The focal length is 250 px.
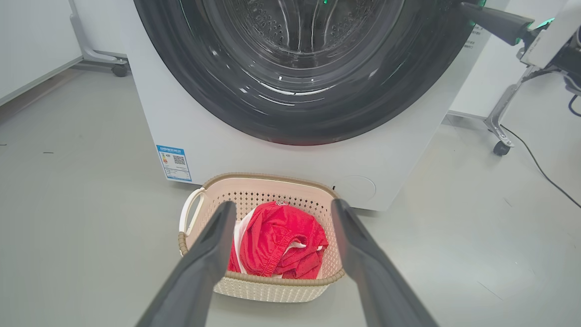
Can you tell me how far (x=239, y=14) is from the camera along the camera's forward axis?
405mm

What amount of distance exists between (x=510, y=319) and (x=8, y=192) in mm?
1173

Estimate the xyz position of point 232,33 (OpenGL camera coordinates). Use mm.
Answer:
(-98, 221, -412)

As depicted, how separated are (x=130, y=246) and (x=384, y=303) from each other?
0.584 m

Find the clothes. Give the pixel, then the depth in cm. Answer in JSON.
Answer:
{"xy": [280, 239], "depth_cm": 44.0}

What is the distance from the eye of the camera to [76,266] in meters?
0.454

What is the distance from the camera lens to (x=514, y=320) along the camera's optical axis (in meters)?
0.488

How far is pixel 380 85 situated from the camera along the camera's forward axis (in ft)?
1.275

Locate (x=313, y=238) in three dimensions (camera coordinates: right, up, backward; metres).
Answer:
(0.046, -0.147, -0.483)

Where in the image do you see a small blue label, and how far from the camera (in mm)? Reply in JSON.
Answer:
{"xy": [175, 162], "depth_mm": 594}

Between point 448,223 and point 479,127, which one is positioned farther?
point 479,127

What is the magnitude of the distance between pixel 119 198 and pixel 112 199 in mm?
16

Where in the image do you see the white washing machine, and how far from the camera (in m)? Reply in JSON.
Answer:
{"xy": [239, 159], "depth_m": 0.558}

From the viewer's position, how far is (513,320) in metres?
0.488

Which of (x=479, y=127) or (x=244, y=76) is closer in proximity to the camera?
(x=244, y=76)

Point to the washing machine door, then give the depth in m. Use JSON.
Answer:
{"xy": [399, 79], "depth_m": 0.376}

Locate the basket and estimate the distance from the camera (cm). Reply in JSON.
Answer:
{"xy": [270, 181], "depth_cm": 51.7}

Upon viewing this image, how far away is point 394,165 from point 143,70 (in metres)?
0.527

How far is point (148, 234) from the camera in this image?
0.530m

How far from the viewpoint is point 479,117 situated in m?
1.054

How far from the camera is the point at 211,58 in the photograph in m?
0.410
